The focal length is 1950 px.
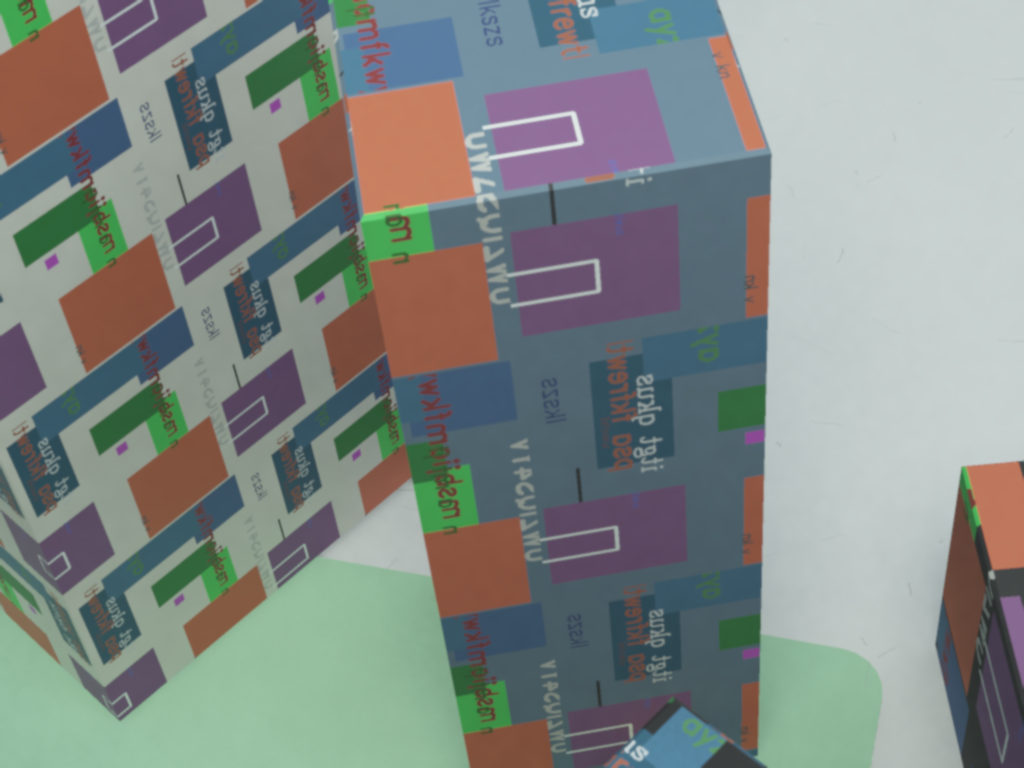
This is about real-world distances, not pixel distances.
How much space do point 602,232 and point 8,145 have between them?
116mm

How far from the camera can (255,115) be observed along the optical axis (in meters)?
0.403

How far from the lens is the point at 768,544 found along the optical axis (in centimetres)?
49.9

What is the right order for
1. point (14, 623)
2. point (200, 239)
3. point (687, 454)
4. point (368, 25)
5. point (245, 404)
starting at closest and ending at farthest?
point (368, 25) < point (687, 454) < point (200, 239) < point (245, 404) < point (14, 623)

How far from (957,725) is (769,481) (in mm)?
87

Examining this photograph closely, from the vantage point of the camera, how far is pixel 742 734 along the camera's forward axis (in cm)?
44.9

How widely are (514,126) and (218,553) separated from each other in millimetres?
188

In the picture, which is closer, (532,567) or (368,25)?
(368,25)

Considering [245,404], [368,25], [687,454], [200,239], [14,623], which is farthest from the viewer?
[14,623]

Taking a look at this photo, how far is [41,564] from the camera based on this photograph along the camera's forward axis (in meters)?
0.433

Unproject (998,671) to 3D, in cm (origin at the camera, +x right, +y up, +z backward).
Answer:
(10.0, -5.9, -40.2)

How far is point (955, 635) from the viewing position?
17.58 inches

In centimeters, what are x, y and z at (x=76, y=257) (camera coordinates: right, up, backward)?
(-8.6, 2.5, -38.6)

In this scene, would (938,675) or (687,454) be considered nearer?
(687,454)

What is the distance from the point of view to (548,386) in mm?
347

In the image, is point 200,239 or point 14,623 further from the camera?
point 14,623

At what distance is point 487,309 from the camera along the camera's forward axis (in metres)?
0.329

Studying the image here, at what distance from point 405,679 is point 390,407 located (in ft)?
0.226

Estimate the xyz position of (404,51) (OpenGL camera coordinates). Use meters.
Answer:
(-0.019, 0.057, -0.335)

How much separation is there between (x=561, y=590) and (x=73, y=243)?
11.9cm

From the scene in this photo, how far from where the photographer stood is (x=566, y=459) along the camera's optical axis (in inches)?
14.29

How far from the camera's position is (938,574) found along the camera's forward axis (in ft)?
1.603

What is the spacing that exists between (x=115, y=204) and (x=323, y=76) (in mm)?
55
